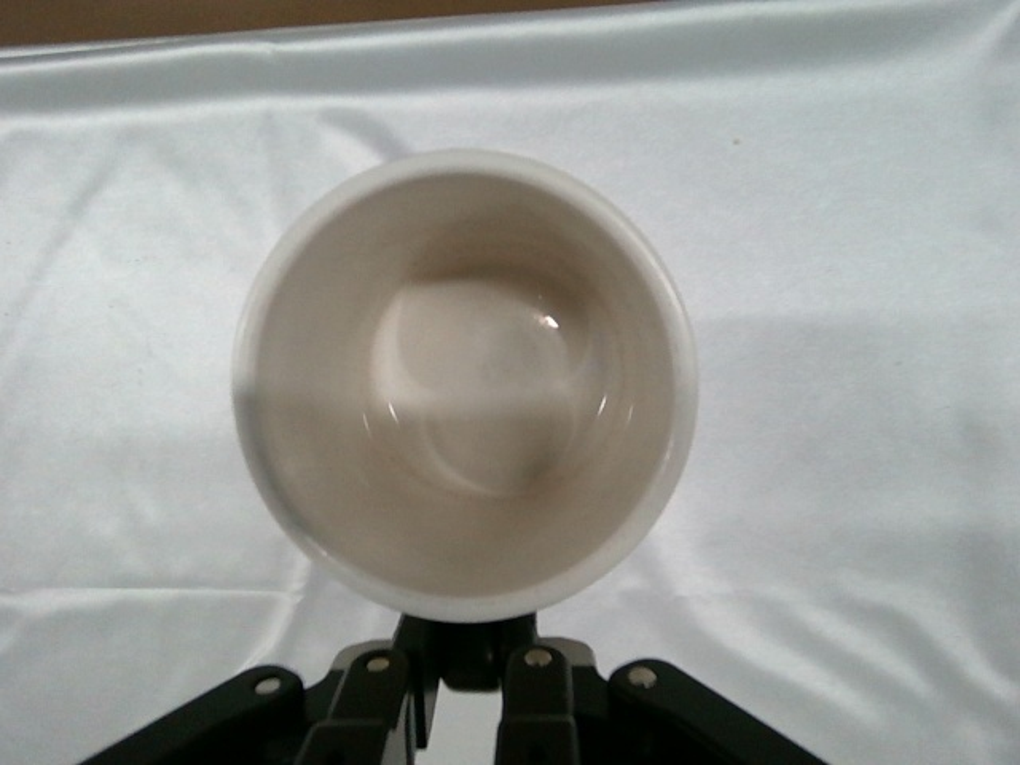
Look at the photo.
**Please give distance of the cloth at (813, 158) from the cup at (466, 375).**
25.6 cm.

**Planning a pinch grasp on the cup at (466, 375): how wide is it?**
9.9 cm.

